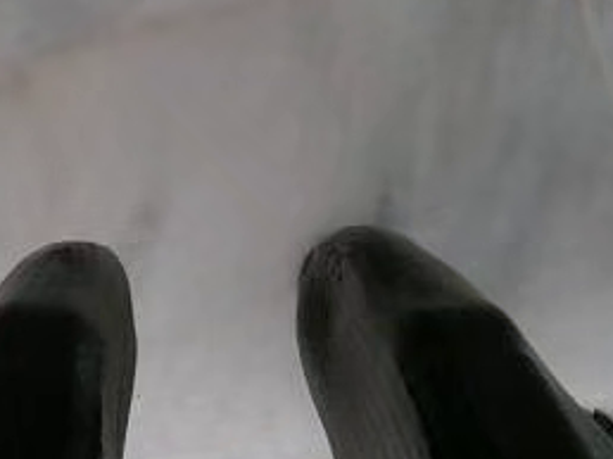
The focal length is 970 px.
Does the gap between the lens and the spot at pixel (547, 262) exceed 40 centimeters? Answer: yep
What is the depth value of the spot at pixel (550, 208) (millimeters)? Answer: 656 millimeters
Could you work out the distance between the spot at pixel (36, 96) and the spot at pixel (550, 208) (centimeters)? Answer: 35 centimeters
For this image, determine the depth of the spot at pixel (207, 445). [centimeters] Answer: 67 centimeters
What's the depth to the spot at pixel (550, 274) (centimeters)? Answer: 66 centimeters
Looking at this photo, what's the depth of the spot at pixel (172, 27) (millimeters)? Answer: 656 millimeters
